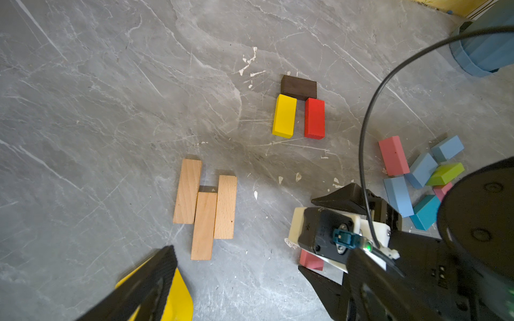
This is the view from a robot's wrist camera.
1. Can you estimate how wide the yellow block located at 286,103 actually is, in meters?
0.032 meters
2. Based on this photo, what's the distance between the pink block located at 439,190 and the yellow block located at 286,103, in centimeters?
30.7 centimeters
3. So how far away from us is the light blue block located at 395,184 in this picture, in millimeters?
298 millimeters
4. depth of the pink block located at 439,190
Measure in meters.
0.314 meters
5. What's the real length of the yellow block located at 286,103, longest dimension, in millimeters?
63 millimeters
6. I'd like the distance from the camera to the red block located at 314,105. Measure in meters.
0.296 meters
